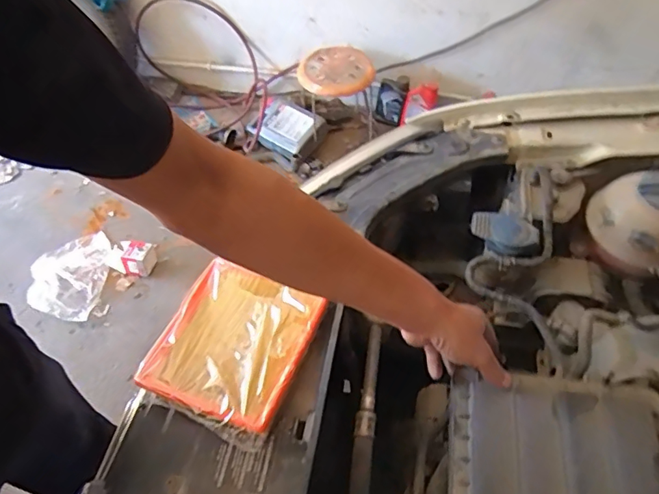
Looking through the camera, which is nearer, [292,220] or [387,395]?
[292,220]

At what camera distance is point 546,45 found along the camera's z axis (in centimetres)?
163.0

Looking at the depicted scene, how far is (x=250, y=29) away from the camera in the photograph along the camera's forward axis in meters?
1.831

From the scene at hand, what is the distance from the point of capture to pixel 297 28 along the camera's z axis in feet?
5.896

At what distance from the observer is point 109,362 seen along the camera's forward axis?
1448 millimetres

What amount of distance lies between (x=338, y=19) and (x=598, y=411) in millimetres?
1578

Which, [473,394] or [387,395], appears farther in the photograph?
[387,395]

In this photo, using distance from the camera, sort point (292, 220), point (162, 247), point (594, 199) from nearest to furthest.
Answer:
point (292, 220) → point (594, 199) → point (162, 247)

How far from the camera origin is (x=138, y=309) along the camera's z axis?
1543 mm

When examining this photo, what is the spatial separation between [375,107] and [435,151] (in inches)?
47.38

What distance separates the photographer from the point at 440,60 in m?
1.765

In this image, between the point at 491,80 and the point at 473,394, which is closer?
the point at 473,394

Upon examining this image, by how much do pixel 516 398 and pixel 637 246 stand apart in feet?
1.060

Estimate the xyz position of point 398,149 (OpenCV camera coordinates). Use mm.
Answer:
(119, -168, 848)

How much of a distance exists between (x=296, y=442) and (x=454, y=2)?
155.7cm

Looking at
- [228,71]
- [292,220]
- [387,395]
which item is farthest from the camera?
[228,71]

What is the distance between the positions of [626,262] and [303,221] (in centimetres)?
55.3

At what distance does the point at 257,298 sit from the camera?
658 mm

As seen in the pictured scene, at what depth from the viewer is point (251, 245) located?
417 mm

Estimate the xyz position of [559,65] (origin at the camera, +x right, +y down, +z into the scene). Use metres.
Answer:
(0.776, -0.614, 1.669)

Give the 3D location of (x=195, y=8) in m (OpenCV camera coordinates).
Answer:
(-0.486, -0.866, 1.797)

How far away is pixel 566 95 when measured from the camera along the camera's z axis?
822 mm

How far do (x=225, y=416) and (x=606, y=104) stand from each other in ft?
2.474
